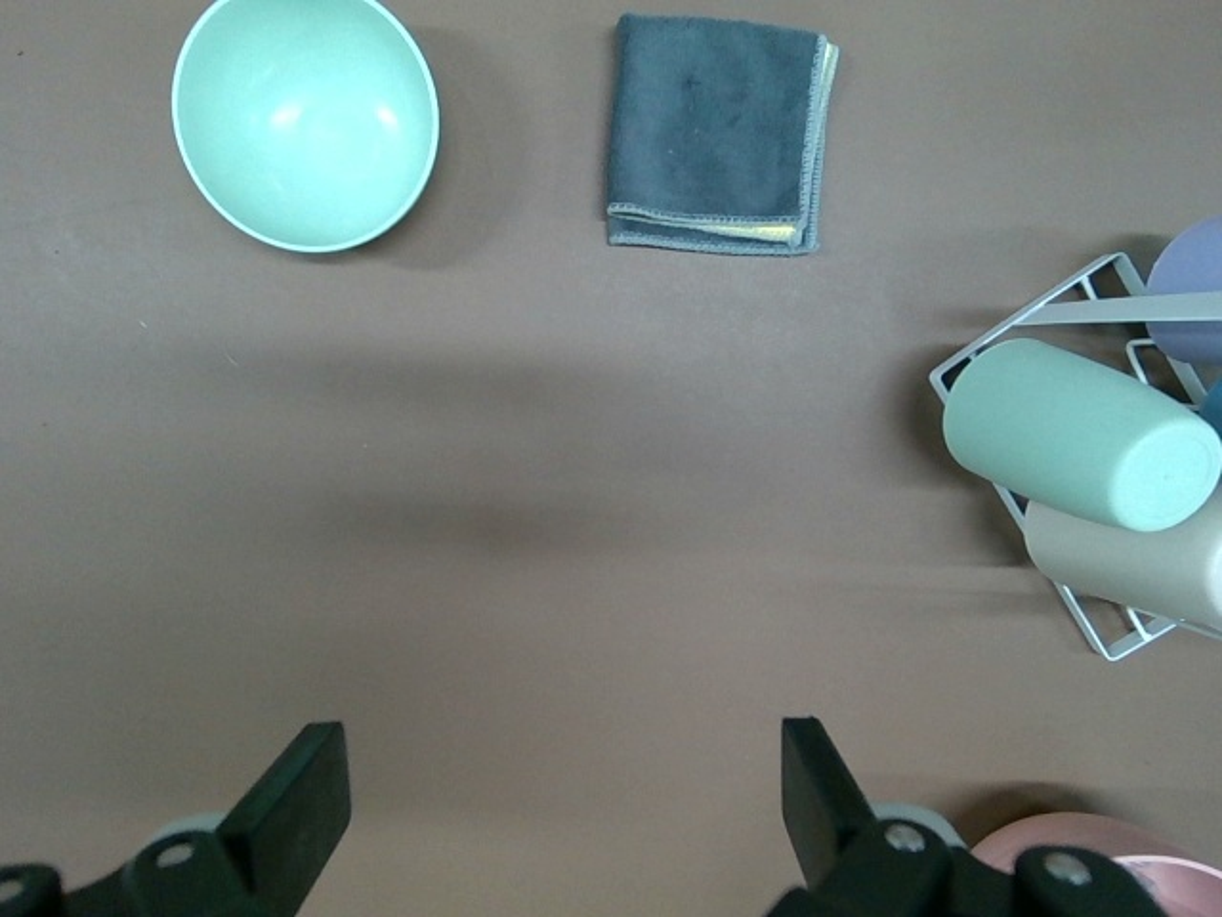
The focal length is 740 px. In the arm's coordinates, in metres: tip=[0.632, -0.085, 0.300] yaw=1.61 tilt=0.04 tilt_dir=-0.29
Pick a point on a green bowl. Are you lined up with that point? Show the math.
Green bowl: at (308, 125)
Spot straight below the gripper: (600, 480)
Offset right in the picture ≈ -0.161 m
Offset up in the picture ≈ 0.210 m
Picture right, in the arm's axes = (cos(yaw), sin(yaw)) = (cos(1.61), sin(1.61)) = (-0.039, 0.999)
Picture up, in the arm's axes = (-sin(yaw), cos(yaw)) = (-0.999, -0.039)
Move = offset right × picture right + offset up × picture up = -0.161 × (-0.039, 0.999) + 0.210 × (-0.999, -0.039) = (-0.204, -0.169) m
New position = tip + move = (0.632, -0.085) + (-0.204, -0.169) = (0.428, -0.254) m
Distance to move = √((-0.204)² + (-0.169)²) = 0.265 m
Lined up (within 0.02 m)? 0.265 ≥ 0.02, so no
